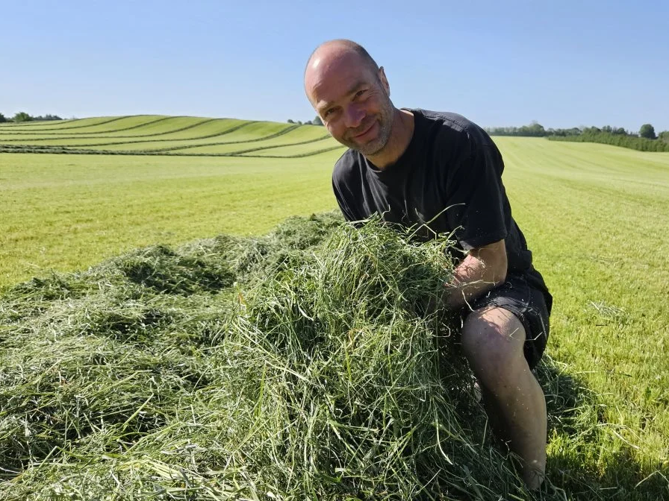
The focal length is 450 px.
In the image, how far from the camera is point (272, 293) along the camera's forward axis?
1.97 meters

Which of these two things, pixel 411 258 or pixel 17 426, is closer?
pixel 411 258

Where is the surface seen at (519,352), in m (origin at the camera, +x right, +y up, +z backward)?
(0.81, -0.45, -1.93)

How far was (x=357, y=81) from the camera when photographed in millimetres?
2200

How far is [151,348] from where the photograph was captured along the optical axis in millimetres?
3212

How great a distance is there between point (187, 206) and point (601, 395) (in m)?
14.0

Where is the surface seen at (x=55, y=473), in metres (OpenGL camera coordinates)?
(-1.16, -0.94, -2.02)

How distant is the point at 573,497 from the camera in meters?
2.07

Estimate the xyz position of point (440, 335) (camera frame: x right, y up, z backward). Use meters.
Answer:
(0.48, -0.39, -2.02)

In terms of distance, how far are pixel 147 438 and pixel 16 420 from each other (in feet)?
2.63

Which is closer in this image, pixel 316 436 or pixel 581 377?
pixel 316 436

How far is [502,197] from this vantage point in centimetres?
231

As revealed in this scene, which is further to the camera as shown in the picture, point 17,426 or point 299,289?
point 17,426

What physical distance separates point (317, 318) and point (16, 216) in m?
12.6

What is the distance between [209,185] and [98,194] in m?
5.92

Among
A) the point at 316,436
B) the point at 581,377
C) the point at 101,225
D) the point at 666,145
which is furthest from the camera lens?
the point at 666,145

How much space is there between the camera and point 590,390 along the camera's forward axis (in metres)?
3.02

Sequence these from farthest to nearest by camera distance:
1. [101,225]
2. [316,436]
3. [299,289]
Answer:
[101,225], [299,289], [316,436]

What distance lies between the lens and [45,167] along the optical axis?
28.0 metres

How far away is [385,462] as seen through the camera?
160cm

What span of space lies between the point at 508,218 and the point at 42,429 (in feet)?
8.59

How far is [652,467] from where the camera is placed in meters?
2.29

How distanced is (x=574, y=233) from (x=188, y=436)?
966 centimetres
